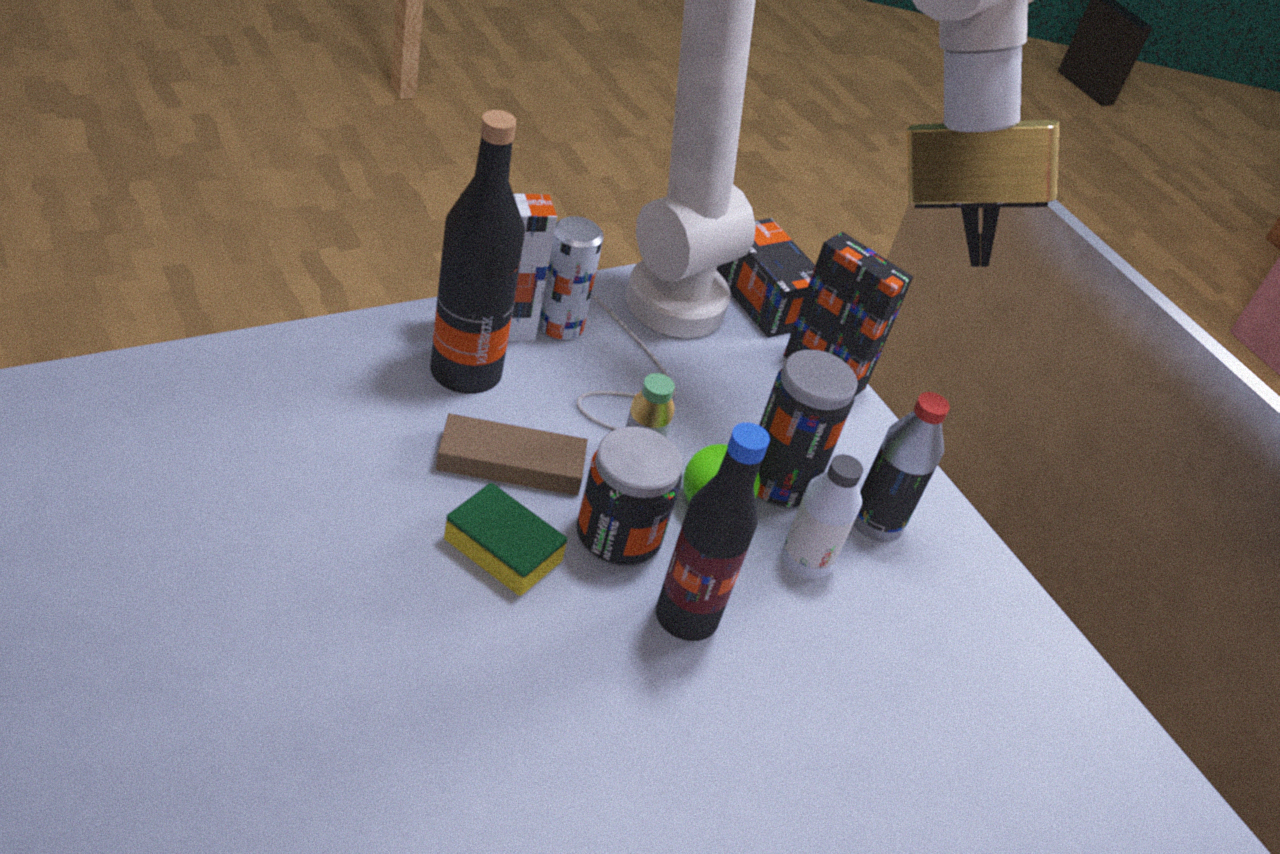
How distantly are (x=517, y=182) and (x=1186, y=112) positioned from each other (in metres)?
2.226

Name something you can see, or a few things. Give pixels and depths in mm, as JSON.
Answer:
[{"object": "jar", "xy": [803, 423], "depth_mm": 1192}]

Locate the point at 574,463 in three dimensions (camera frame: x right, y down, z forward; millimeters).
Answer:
(-63, 35, 1229)

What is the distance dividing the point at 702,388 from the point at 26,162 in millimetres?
1907

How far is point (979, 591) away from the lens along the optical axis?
4.085ft

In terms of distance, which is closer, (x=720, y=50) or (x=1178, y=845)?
(x=1178, y=845)

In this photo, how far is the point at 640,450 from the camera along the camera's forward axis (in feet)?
3.739

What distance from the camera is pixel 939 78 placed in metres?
3.739

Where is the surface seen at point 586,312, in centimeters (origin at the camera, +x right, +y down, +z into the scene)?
(-5.8, -12.5, 138.3)

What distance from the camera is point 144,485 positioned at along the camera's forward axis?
1.141m

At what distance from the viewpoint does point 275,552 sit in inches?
43.92

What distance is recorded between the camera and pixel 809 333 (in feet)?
4.620

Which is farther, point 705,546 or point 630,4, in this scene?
point 630,4

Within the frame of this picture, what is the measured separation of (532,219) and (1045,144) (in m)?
0.495

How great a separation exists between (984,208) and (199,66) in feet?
8.025

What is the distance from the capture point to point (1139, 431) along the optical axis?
1451 millimetres

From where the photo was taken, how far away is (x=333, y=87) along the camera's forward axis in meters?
3.069

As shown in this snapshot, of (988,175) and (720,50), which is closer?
(988,175)
